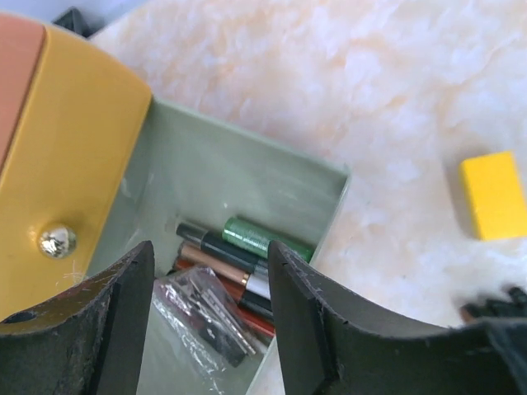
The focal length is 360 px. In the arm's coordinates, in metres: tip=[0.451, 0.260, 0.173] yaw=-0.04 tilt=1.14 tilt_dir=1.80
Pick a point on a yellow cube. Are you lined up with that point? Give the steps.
Yellow cube: pixel (501, 213)
Going straight down, the gripper lands at: (309, 258)
Offset right in the image ≈ 0.120 m
Offset up in the image ≈ 0.024 m
Image right, in the arm's axes = (cos(yaw), sin(yaw)) = (cos(-0.04), sin(-0.04)) = (0.999, -0.040)
Image up, in the arm's axes = (-sin(yaw), cos(yaw)) = (0.040, 0.999)
Move = offset right * image right + offset up * image up = 0.120 * (0.999, -0.040) + 0.024 * (0.040, 0.999) = (0.121, 0.019) m
New position = tip + move = (0.451, 0.260) + (0.121, 0.019) = (0.572, 0.279) m
Distance to move = sqrt(0.121^2 + 0.019^2) = 0.122 m
Lined up (within 0.02 m)? 0.122 >= 0.02, so no
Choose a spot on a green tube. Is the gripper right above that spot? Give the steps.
Green tube: pixel (250, 237)
Going straight down, the gripper lands at: (309, 258)
Offset right in the image ≈ -0.035 m
Offset up in the image ≈ 0.015 m
Image right, in the arm's axes = (cos(yaw), sin(yaw)) = (cos(-0.04), sin(-0.04)) = (0.999, -0.040)
Image up, in the arm's axes = (-sin(yaw), cos(yaw)) = (0.040, 0.999)
Move = offset right * image right + offset up * image up = -0.035 * (0.999, -0.040) + 0.015 * (0.040, 0.999) = (-0.034, 0.016) m
New position = tip + move = (0.451, 0.260) + (-0.034, 0.016) = (0.417, 0.276) m
Distance to move = sqrt((-0.034)^2 + 0.016^2) = 0.038 m
Lined up (within 0.02 m)? 0.038 >= 0.02, so no
